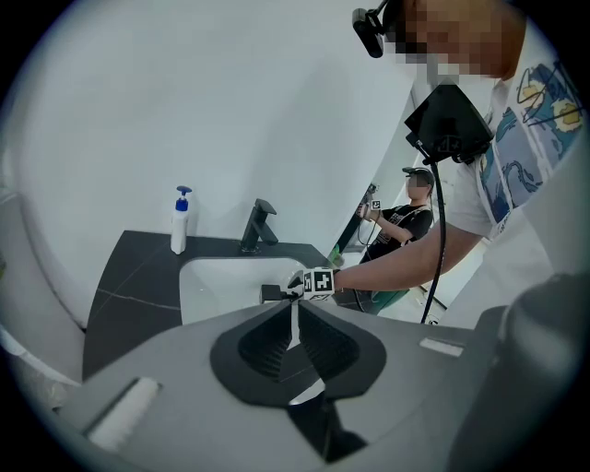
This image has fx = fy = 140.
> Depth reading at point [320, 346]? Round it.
0.08 m
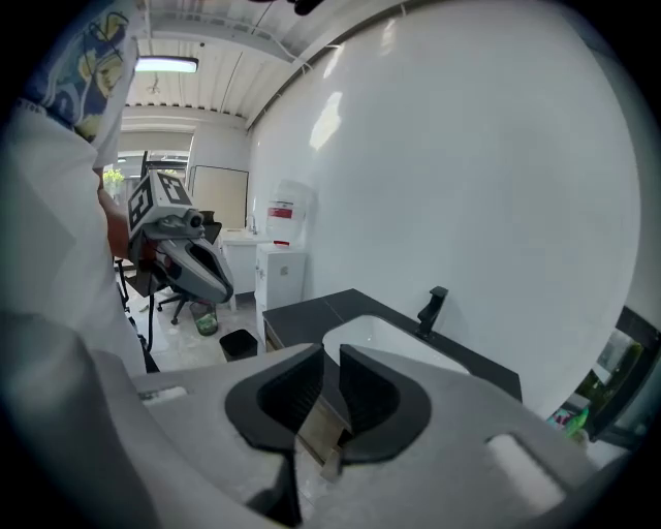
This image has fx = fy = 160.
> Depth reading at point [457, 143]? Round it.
0.38 m
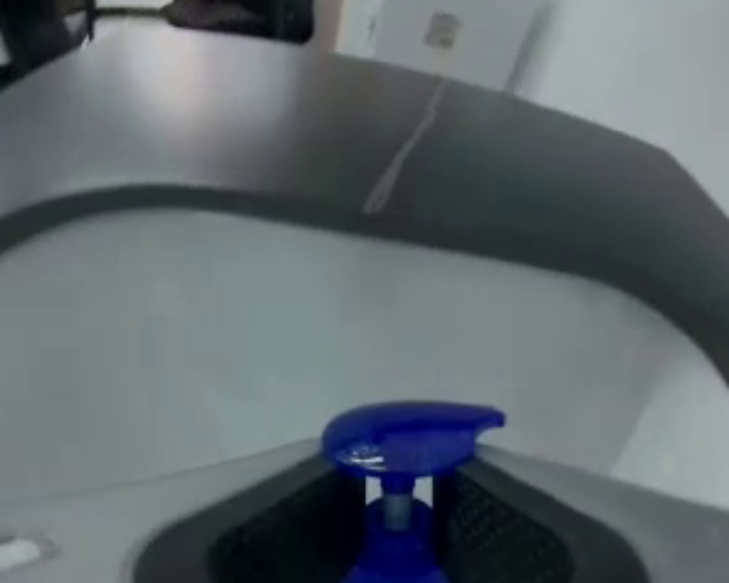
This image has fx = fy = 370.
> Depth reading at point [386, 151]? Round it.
0.15 m
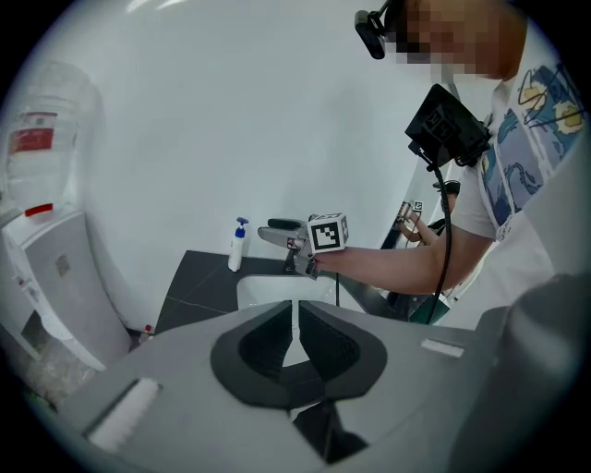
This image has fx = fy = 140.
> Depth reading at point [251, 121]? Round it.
0.35 m
